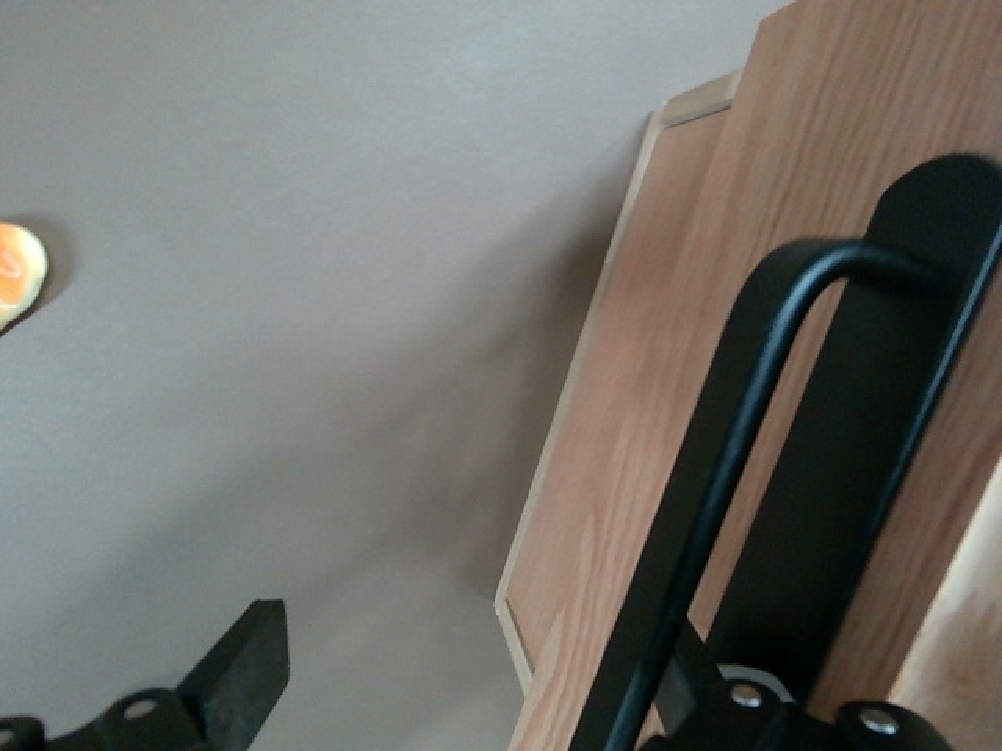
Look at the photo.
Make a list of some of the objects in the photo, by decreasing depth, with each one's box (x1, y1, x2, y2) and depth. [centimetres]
1. orange and white object: [0, 222, 49, 332]; 28.6 cm
2. wooden cabinet door: [499, 0, 1002, 751]; 16.3 cm

